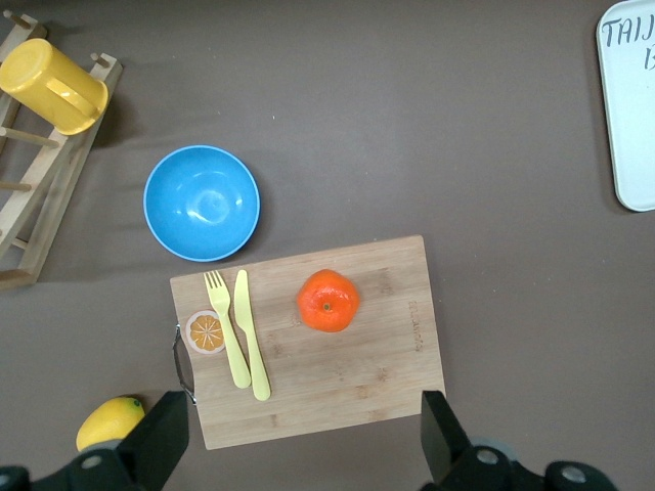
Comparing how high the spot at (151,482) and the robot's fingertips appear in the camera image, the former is lower.
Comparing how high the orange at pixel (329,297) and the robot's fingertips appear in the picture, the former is higher.
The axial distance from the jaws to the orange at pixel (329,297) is 11 in.
